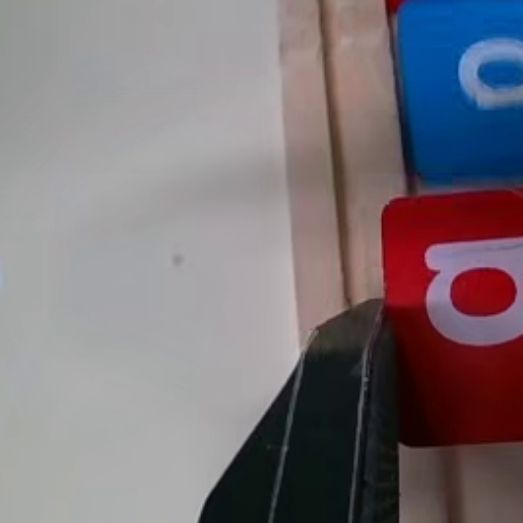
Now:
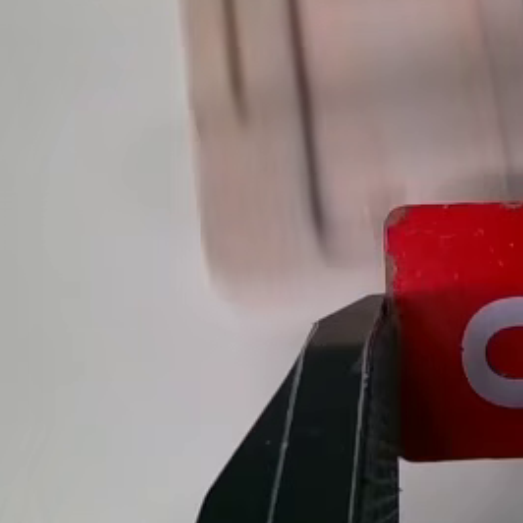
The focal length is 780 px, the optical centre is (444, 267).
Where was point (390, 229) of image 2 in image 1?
moved
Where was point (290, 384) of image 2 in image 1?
on the gripper
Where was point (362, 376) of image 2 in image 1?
on the gripper
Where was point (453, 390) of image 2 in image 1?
moved
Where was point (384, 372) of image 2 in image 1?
on the gripper
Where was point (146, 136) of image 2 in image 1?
out of view
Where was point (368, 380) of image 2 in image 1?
on the gripper
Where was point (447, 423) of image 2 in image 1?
moved
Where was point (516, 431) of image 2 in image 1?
moved
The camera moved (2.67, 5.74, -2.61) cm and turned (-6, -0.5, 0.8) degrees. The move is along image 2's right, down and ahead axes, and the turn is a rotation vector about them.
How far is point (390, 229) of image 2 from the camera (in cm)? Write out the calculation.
In image 1: it moved, so can't triangulate
Depth ~ 9.7 cm
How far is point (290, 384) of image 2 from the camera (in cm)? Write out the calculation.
In image 1: it moves with the camera, so can't triangulate
Depth ~ 7.5 cm
